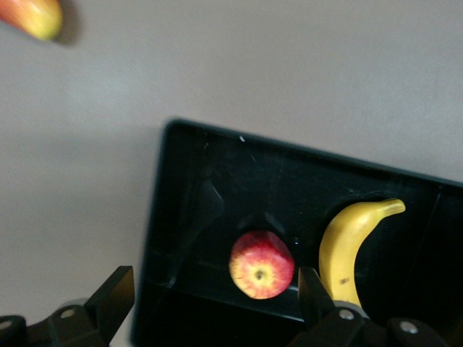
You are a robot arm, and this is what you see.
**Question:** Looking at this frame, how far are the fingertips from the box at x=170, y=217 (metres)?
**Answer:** About 0.162 metres from the box at x=170, y=217.

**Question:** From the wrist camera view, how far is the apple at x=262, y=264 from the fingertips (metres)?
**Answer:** Roughly 0.140 metres.

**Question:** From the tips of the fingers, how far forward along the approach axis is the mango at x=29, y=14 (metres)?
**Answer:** Roughly 0.145 metres ahead of the tips.

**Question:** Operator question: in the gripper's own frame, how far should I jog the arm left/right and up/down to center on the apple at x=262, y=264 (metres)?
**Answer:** Move the gripper 0.040 metres right and 0.041 metres down.

